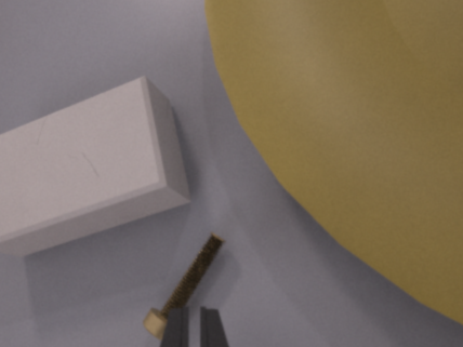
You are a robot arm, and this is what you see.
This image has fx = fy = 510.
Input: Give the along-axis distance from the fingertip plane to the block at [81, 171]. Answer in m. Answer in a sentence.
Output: The approach-axis offset between the TCP and the block at [81, 171] is 0.033 m.
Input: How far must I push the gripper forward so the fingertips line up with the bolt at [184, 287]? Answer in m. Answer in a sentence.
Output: The along-axis distance from the fingertips to the bolt at [184, 287] works out to 0.018 m.
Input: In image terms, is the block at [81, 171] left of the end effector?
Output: yes
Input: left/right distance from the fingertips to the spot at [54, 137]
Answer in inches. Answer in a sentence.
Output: The TCP must translate sideways to align with the spot at [54, 137], by 1.6 in to the left.
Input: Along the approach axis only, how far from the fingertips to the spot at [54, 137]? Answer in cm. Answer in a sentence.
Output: The forward distance from the fingertips along the approach axis to the spot at [54, 137] is 4.2 cm.
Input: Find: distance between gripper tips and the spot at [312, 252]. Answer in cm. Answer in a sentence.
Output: From the end effector fingertips to the spot at [312, 252] it is 3.6 cm.
